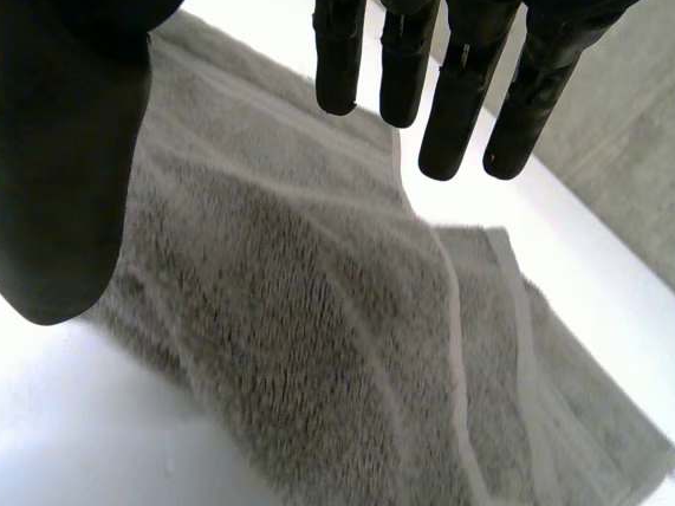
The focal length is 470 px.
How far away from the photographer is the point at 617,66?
0.588m

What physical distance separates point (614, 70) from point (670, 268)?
0.838ft

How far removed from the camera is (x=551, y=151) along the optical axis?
0.656 m

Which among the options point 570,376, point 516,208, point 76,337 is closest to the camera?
point 76,337

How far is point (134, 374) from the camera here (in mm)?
292

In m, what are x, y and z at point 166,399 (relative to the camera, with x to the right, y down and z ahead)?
(-0.108, 0.092, 0.289)

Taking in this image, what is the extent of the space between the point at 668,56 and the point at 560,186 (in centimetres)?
18.3

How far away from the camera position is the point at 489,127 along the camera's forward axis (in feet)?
2.167

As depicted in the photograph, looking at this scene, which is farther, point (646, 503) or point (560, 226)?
point (560, 226)

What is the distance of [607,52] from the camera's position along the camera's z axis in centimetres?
59.5

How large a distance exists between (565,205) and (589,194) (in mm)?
50

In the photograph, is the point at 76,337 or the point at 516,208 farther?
the point at 516,208

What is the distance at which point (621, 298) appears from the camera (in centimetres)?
52.1

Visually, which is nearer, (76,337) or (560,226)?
(76,337)

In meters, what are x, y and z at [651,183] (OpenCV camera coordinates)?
(0.384, -0.084, 0.577)

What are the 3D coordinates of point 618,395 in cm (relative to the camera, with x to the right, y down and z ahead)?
(24.8, 12.6, 41.5)

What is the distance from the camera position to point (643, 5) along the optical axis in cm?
56.1

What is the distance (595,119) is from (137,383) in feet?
2.032

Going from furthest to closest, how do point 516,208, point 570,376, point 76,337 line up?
point 516,208 > point 570,376 > point 76,337

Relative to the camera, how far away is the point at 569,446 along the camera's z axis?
14.55 inches

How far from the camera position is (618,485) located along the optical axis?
1.181 feet

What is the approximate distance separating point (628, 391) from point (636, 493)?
9.9 cm

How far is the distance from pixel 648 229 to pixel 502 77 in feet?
0.953
